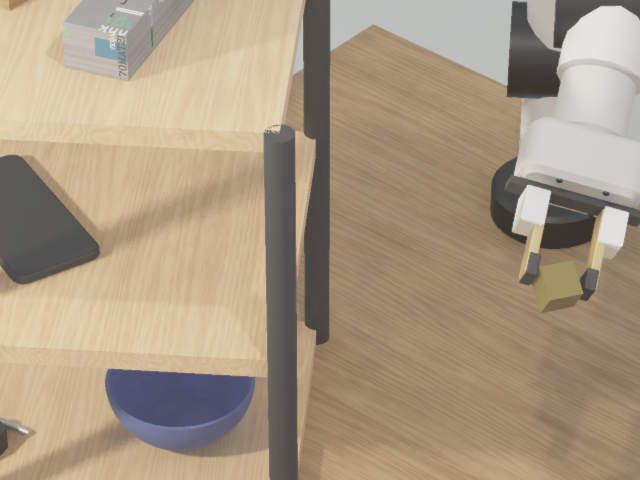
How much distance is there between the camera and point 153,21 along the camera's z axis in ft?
5.472

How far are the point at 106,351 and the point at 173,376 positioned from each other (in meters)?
0.255

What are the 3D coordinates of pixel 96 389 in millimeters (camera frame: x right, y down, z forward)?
(-180, 120, 1991)

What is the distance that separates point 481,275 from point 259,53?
515 mm

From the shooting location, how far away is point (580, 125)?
5.701 feet

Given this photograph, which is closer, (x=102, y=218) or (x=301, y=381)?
(x=102, y=218)

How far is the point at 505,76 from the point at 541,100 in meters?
1.449

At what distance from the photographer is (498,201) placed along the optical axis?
2167 mm

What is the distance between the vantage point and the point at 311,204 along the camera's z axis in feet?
6.472

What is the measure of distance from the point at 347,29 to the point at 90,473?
1807 millimetres

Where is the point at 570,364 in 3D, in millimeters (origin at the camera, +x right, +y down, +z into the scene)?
(207, 103, 2040)

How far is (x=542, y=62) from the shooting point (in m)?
2.061

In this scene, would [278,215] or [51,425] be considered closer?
[278,215]

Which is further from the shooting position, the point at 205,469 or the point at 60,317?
the point at 205,469

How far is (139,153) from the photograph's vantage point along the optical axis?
75.53 inches

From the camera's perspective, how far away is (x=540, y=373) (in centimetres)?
203.1

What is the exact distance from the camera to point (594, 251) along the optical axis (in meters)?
1.720
